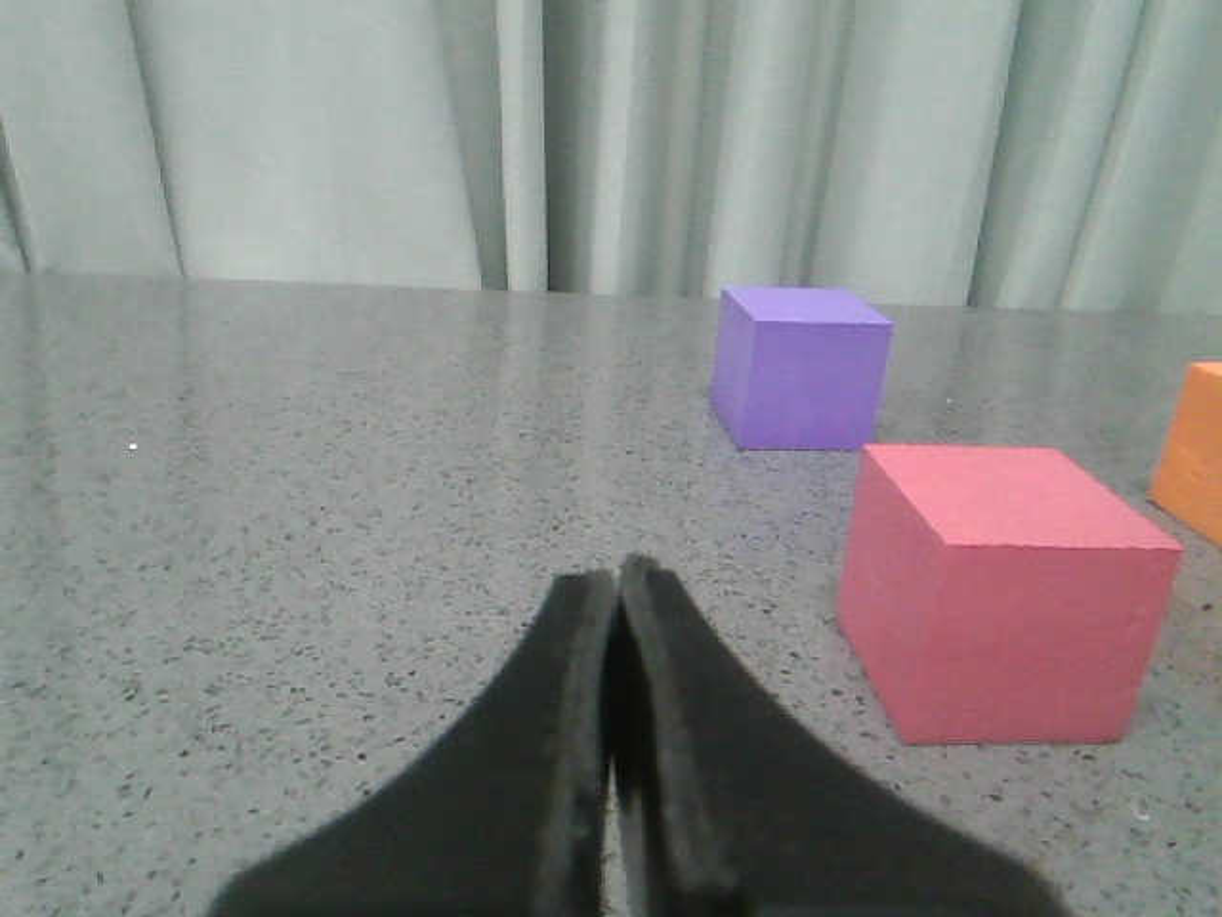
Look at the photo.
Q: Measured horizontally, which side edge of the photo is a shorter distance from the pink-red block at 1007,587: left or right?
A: right
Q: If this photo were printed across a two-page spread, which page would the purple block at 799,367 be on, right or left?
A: right
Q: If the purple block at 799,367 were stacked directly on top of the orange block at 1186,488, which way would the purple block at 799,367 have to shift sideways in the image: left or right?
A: right
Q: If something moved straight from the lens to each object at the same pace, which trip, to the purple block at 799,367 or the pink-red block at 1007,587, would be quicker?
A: the pink-red block
